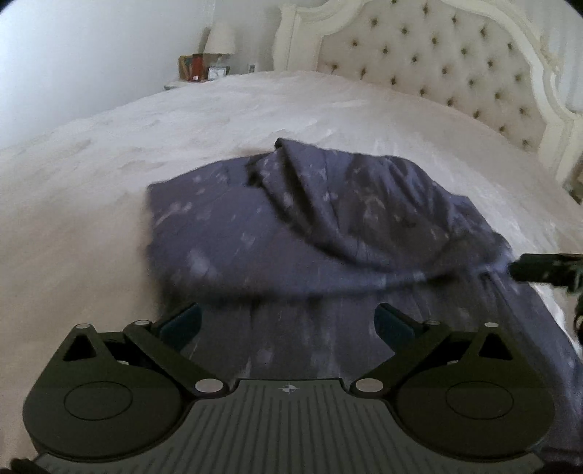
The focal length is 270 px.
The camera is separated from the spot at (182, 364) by 0.071 meters.
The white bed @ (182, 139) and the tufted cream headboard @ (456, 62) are 1.287 meters apart.
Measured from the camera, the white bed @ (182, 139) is 0.408 meters away.
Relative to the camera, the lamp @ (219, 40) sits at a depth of 1.198 meters.
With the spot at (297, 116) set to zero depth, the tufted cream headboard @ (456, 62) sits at 0.283 meters.
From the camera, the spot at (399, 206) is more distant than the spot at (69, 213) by 0.088 meters.
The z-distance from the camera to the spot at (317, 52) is 1.167 meters.
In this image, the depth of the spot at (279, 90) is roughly 0.817 meters.
